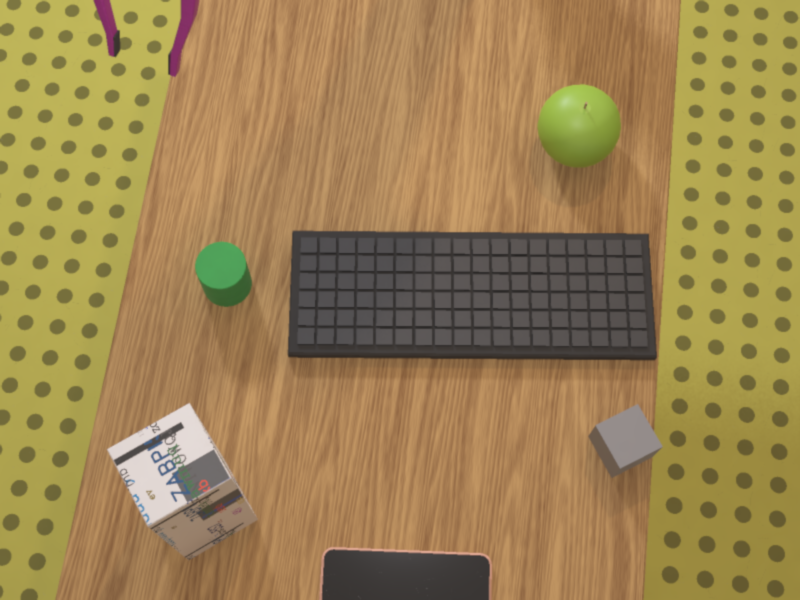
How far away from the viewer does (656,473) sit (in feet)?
6.868

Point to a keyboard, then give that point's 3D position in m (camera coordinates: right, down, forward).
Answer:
(471, 295), at (0.070, -0.004, 1.191)

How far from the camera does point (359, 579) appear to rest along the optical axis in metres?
1.105

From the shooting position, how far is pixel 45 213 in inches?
88.51

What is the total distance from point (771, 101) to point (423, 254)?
4.491ft

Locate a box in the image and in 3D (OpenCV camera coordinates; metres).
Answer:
(182,483), at (-0.169, 0.142, 0.940)

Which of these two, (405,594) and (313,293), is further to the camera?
(313,293)

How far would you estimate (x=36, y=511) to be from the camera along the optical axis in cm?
206.5

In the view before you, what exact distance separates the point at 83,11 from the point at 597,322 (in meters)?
1.578

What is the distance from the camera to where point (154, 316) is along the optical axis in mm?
1197

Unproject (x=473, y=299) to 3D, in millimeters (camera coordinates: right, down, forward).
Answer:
(72, 0, 1187)

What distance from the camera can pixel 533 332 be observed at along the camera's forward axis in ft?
3.858

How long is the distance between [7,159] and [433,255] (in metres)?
1.346

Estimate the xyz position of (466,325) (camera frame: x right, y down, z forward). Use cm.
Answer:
(6.5, 2.5, 117.8)

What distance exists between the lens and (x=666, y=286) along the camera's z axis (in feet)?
7.245

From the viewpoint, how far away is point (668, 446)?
2109mm

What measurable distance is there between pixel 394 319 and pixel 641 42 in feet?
1.364

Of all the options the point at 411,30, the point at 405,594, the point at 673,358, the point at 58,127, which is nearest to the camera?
the point at 405,594

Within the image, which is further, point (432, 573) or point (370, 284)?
point (370, 284)
